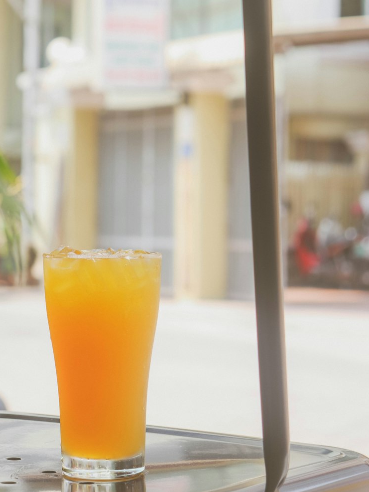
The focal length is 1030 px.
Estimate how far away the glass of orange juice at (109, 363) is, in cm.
79.0
